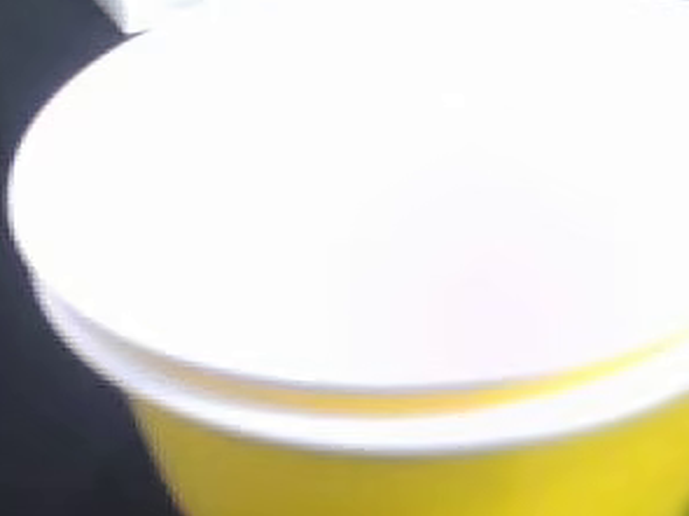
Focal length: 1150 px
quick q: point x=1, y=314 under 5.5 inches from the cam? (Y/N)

N

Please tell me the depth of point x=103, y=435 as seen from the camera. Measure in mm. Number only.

191

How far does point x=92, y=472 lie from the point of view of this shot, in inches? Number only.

7.2

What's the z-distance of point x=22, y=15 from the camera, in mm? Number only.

353

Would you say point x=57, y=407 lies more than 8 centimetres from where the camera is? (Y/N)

Y

